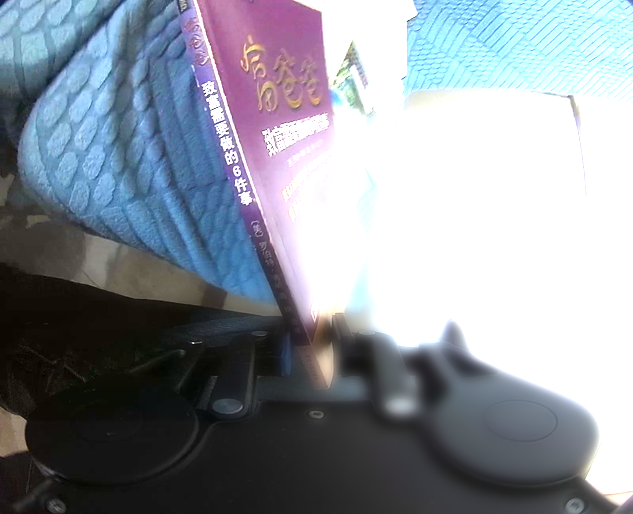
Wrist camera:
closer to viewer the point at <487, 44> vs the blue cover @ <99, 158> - the blue cover @ <99, 158>
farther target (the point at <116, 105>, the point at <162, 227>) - the point at <162, 227>
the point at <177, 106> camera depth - 0.112m
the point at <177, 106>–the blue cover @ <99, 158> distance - 0.044m
